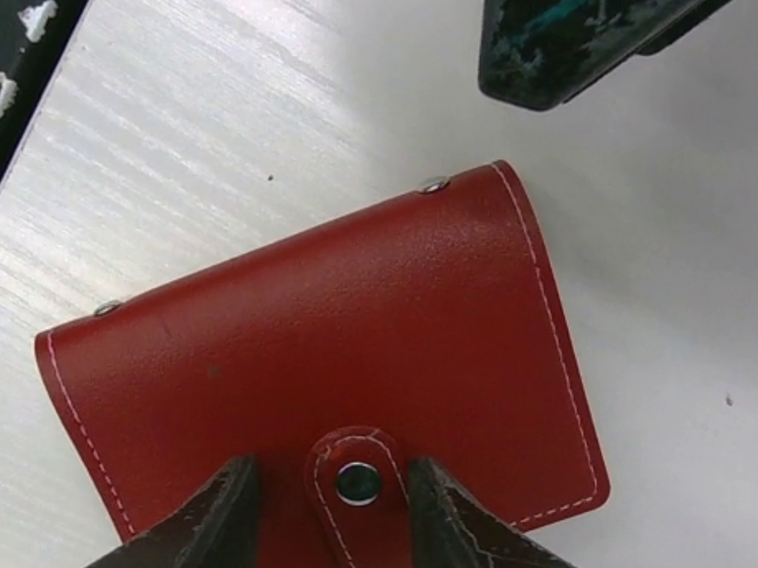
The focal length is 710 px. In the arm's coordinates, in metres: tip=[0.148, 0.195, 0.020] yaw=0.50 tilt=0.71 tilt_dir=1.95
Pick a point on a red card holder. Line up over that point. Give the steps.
Red card holder: at (360, 349)
Going straight down, the gripper lands at: (331, 469)
Error right in the image ≈ 0.006 m
Error up in the image ≈ 0.025 m
Image right, in the arm's axes = (cos(yaw), sin(yaw)) = (cos(0.50), sin(0.50)) = (0.878, 0.479)
Image up, in the arm's axes = (-sin(yaw), cos(yaw)) = (-0.479, 0.878)
Move = error right × image right + error up × image up = 0.006 × (0.878, 0.479) + 0.025 × (-0.479, 0.878) = (-0.007, 0.025) m
Target = tip + move = (0.148, 0.195) + (-0.007, 0.025) = (0.141, 0.220) m
Length of the move = √((-0.007)² + 0.025²) = 0.026 m
Already lined up (within 0.02 m)? 0.026 ≥ 0.02, so no
